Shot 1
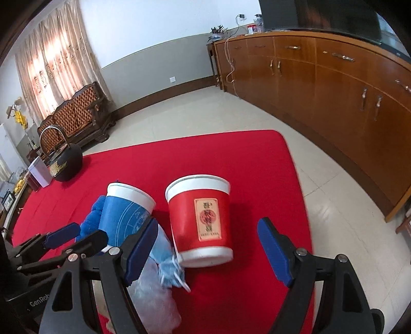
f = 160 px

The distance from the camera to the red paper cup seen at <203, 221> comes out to 13.5cm.
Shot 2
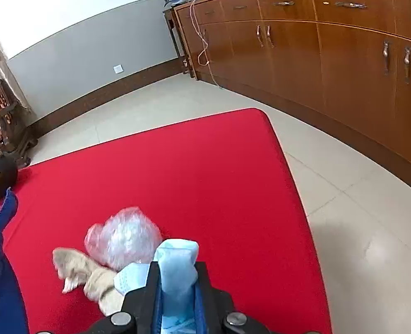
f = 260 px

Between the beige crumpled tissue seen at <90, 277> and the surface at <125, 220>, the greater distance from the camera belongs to the surface at <125, 220>.
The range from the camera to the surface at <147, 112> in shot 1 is 207.7cm.
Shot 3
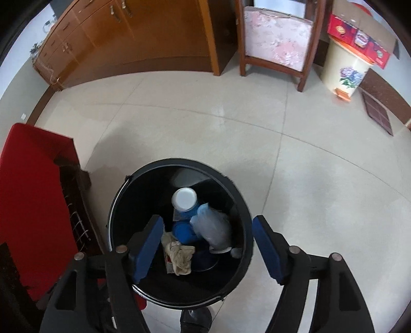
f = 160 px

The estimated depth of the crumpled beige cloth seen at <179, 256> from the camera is 25.5cm.
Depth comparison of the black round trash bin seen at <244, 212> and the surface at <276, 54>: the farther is the surface at <276, 54>.
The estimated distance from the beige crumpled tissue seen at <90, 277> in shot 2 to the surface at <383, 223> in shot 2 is 88.6cm.
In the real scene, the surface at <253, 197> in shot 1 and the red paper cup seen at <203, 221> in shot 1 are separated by 9.6cm, point to point.
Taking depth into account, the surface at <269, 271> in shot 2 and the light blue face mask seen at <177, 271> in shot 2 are 13.4cm apart.
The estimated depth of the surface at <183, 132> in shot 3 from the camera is 56.3cm.
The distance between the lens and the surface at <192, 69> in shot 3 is 66.6cm.
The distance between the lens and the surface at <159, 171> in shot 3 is 26.3cm.
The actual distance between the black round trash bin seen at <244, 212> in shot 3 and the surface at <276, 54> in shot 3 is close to 64.3cm.
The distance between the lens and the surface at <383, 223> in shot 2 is 70.4cm.
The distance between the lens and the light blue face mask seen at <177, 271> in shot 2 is 9.8cm.
